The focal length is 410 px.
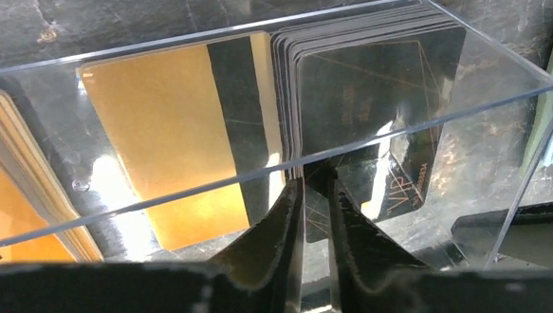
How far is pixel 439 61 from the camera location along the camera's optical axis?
122mm

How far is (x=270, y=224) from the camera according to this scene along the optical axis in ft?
0.33

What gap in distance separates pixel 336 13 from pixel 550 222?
102 mm

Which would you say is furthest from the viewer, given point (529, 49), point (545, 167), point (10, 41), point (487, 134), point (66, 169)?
point (545, 167)

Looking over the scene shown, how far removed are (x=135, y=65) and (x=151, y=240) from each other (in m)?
0.08

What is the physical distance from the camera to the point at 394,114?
0.12m

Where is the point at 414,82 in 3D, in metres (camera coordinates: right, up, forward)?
(0.043, 0.023, 0.122)

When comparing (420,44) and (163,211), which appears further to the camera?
(163,211)

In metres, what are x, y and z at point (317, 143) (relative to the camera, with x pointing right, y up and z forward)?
(0.013, 0.004, 0.130)

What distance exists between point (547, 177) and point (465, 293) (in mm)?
266

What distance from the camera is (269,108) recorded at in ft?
0.47

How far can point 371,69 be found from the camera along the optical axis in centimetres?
12.5

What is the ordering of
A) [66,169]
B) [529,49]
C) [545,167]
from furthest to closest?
[545,167] > [529,49] > [66,169]

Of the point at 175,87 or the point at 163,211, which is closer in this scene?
the point at 175,87

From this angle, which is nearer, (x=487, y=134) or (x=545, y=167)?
(x=487, y=134)

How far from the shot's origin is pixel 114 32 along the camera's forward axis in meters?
0.12

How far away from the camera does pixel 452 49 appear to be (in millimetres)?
122

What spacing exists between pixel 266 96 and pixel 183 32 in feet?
0.11

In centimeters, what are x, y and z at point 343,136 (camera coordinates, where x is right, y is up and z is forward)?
(2.1, 0.6, 12.8)

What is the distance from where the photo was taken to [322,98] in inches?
5.00

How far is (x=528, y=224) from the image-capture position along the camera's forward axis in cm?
13.7

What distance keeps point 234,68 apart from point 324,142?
0.04m

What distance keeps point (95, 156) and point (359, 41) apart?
92mm
